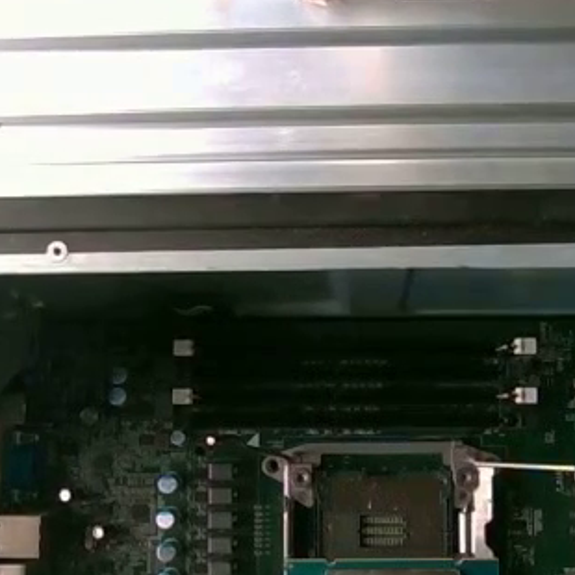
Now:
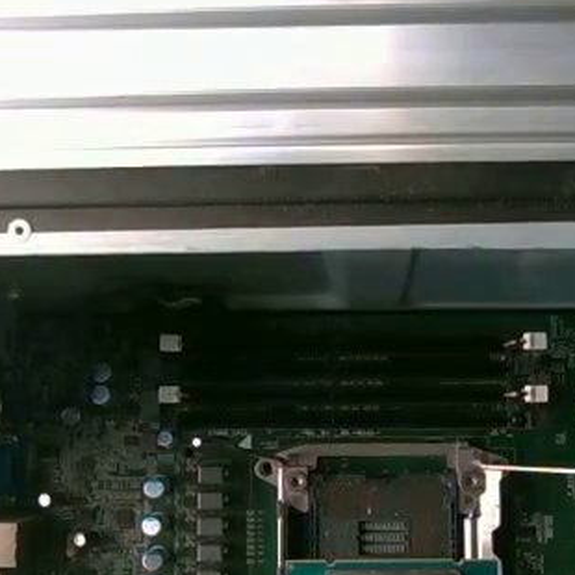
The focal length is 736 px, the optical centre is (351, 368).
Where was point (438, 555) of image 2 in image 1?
[436, 550]
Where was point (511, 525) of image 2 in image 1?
[503, 519]
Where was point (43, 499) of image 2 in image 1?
[63, 495]
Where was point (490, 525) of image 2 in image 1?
[483, 519]
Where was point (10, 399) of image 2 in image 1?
[32, 401]
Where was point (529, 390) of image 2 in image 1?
[520, 392]
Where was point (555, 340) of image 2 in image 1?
[544, 345]
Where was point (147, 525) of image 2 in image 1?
[161, 519]
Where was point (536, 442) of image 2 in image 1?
[527, 441]
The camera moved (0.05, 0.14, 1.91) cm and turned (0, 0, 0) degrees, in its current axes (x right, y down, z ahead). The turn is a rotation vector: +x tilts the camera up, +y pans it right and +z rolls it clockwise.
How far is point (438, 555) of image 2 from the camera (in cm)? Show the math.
Match in image 1: (436, 550)
Lens distortion: small
Without the rotation = (436, 550) rotated by (0, 0, 0) degrees = (436, 550)
Disparity in y = 550 - 555 = -5 px, too small to triangulate
Depth by eye: about 29.2 cm
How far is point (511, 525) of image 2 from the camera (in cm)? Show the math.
Match in image 1: (503, 519)
Lens distortion: small
Without the rotation = (503, 519) rotated by (0, 0, 0) degrees = (503, 519)
Disparity in x = 503 - 511 = -8 px, too small to triangulate
Depth by eye: about 29.5 cm
